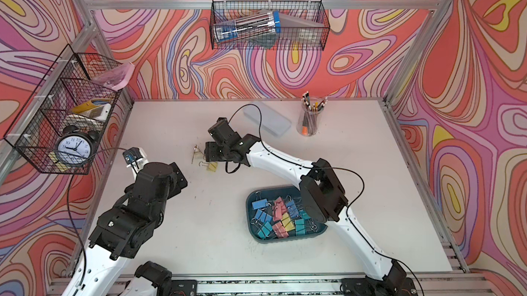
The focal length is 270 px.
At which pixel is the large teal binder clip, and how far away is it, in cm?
(299, 224), 85.7 cm
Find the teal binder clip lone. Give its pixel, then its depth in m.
(265, 231), 0.841 m
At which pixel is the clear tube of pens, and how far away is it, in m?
(269, 21), 0.798 m
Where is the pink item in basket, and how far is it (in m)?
(116, 77), 0.789 m
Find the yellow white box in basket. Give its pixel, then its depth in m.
(98, 108), 0.759 m
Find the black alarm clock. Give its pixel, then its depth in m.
(74, 147), 0.688 m
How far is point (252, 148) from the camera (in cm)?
72.6
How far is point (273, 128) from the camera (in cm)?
110.5
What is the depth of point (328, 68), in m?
1.16
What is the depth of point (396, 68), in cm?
114.6
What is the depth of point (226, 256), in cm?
81.4
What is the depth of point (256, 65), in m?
1.14
